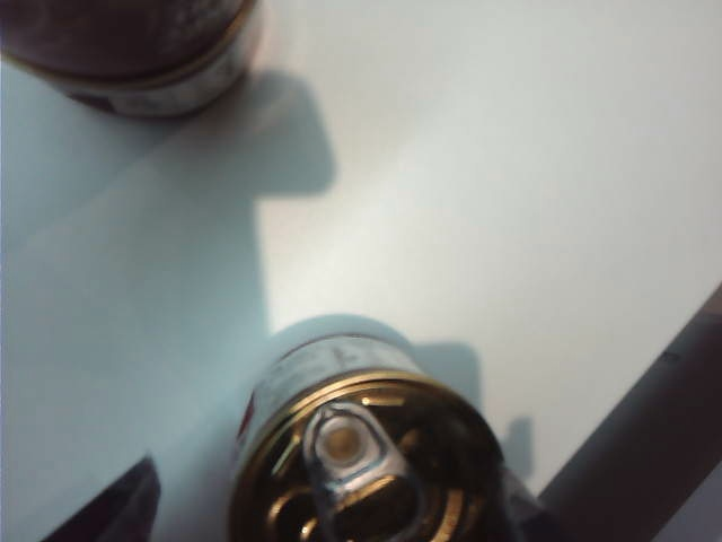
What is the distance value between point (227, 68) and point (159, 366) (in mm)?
68

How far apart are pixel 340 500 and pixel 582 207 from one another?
0.099m

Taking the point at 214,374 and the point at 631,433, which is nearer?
the point at 214,374

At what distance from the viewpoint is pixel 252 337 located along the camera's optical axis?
0.124 meters

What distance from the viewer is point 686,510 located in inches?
6.95

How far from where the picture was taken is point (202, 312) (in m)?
0.121

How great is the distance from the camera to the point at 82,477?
0.391 feet

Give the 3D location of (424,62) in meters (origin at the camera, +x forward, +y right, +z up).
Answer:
(0.126, 0.013, 0.051)

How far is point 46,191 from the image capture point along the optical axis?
11.1 centimetres

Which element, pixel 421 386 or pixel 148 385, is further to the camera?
pixel 148 385

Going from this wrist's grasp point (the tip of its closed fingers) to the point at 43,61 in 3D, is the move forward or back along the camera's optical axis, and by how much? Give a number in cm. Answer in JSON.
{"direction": "back", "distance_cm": 2.2}

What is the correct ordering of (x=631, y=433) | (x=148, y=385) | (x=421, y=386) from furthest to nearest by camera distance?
(x=631, y=433)
(x=148, y=385)
(x=421, y=386)

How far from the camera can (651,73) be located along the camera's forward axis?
14.0cm

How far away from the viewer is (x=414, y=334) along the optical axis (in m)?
0.134

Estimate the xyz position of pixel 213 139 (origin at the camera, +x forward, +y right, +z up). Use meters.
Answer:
(0.117, -0.036, 0.030)

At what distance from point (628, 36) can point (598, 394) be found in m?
0.099

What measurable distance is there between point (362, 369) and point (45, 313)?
0.072 metres

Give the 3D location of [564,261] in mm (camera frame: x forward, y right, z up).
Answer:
(141, 53, 3)

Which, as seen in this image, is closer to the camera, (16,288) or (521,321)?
(16,288)

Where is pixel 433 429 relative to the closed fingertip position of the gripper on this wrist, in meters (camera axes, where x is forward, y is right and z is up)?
(0.004, 0.021, 0.008)

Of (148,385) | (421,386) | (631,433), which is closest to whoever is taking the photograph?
(421,386)

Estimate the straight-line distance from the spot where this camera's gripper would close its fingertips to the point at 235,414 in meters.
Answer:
0.039

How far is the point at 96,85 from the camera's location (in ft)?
0.265

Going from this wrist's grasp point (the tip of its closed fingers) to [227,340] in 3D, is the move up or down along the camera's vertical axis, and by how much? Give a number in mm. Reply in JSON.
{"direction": "up", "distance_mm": 22}

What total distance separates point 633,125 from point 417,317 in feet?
0.260

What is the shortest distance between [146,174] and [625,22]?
0.419 feet

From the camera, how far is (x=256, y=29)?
11.6 centimetres
